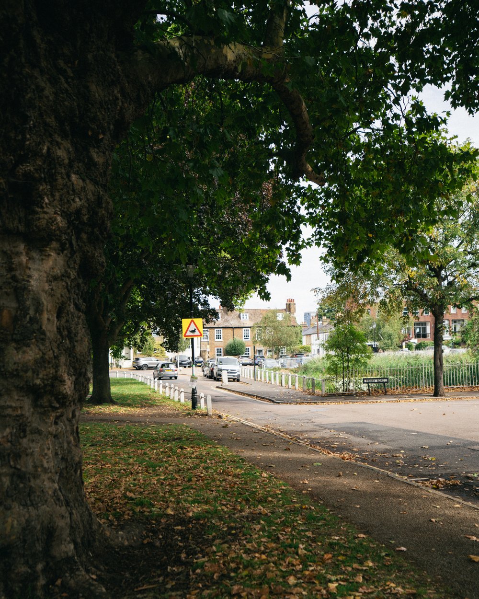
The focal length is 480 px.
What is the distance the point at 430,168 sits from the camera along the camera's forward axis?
8086 millimetres

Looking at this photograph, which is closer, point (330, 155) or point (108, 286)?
point (330, 155)

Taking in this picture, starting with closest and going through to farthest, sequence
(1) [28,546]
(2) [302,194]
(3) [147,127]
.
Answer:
(1) [28,546], (3) [147,127], (2) [302,194]

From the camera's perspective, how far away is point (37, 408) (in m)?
3.67

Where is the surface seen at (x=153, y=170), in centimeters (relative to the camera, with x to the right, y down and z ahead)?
(-123, -184, 680)

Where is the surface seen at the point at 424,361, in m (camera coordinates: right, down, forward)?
(11.09, 3.72, 28.64)

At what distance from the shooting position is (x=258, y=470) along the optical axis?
7.91 m

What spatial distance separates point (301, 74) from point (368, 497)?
18.5 feet

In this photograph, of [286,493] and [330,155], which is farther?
[330,155]

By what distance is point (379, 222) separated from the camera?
9914 millimetres

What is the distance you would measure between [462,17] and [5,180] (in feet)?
23.9

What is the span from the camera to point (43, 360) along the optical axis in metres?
3.65

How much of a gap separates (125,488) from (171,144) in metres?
4.65

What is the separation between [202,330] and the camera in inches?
687

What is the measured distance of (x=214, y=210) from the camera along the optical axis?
14.6m

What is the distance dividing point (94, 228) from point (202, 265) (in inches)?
405

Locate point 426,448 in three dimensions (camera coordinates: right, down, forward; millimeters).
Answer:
(4104, 3282, 10492)

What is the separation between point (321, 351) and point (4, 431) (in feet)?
190

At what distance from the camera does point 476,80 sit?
306 inches

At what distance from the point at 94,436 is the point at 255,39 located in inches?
352

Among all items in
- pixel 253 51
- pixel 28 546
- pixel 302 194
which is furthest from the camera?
pixel 302 194

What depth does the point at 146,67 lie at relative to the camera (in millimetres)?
4719

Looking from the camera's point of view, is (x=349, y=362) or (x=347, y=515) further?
(x=349, y=362)
